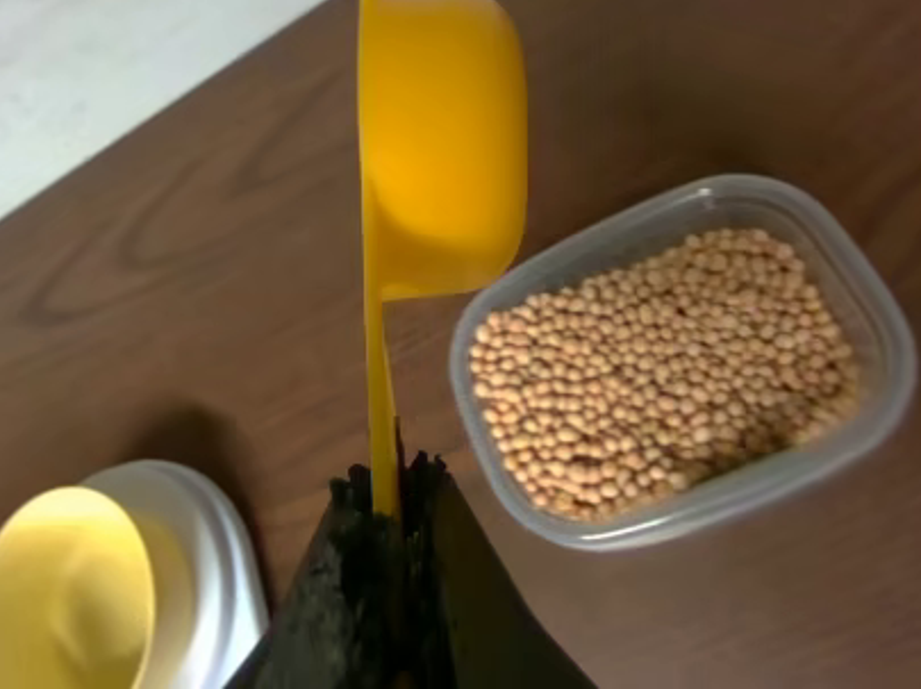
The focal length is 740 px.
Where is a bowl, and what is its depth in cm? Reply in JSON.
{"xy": [728, 201], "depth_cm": 29.7}
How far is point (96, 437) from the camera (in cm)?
48.5
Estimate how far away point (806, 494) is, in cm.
30.9
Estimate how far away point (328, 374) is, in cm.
42.7
